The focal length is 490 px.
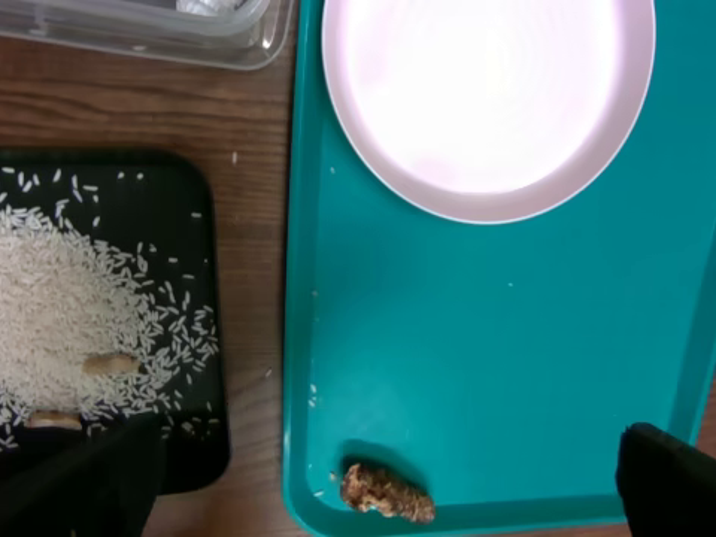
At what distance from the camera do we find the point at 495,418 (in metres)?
0.331

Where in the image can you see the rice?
(24, 322)

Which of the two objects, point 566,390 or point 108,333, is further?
point 566,390

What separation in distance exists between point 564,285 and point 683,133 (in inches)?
4.87

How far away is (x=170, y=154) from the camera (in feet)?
0.874

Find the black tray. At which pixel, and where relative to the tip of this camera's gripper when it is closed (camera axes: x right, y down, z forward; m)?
[197,194], offset (-0.093, -0.074, 0.176)

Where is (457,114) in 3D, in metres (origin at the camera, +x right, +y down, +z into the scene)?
(0.057, -0.088, 0.273)

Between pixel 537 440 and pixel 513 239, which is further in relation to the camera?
pixel 537 440

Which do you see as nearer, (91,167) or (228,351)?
(91,167)

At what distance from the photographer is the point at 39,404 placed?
28.7 cm

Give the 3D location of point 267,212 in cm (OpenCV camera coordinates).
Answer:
(-5.1, -3.2, 28.1)

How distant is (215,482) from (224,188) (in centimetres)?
18.8

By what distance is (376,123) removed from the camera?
0.873 feet

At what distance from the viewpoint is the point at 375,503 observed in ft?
1.006

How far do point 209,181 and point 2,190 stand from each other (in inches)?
4.00

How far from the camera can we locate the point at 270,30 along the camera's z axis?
25.3cm

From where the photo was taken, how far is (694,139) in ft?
0.978

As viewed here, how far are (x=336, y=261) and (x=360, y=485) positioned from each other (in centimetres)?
14.3

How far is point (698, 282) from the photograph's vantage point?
0.325m
